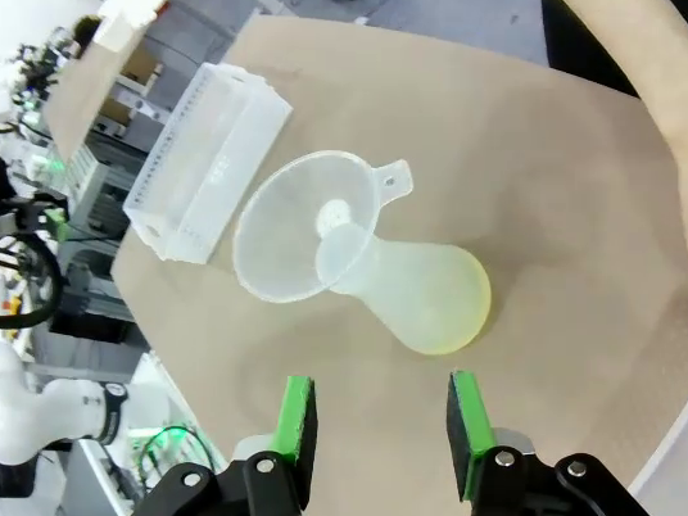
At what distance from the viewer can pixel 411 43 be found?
569mm

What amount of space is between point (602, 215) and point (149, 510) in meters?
0.41

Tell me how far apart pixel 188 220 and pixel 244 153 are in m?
0.12

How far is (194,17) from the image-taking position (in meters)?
2.83

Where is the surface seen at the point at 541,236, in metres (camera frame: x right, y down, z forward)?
(0.180, -0.021, 0.401)

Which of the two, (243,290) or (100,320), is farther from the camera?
(100,320)

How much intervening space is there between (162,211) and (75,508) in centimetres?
81.2

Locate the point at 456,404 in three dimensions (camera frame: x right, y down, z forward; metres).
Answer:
(0.034, 0.044, 0.134)

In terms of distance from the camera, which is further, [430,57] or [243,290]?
[243,290]

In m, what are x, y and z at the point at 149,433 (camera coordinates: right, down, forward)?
(-0.378, 0.332, 0.800)

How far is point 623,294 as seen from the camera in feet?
1.13

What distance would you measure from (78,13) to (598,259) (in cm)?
448.3

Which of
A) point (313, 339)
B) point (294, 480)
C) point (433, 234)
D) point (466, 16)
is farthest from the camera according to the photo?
point (466, 16)

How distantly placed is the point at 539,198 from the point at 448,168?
108mm

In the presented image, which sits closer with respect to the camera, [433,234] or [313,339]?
[433,234]

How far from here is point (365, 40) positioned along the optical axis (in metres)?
0.62

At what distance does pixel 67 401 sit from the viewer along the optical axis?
2.253 ft

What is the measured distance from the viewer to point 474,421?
12.0 cm

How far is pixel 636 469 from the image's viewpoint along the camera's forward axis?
0.965ft

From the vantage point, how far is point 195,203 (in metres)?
0.62

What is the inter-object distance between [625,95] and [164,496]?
19.05 inches

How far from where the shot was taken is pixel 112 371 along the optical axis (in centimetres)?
237.3

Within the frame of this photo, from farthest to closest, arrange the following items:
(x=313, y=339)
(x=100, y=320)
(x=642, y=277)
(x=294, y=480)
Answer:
(x=100, y=320) > (x=313, y=339) > (x=642, y=277) > (x=294, y=480)
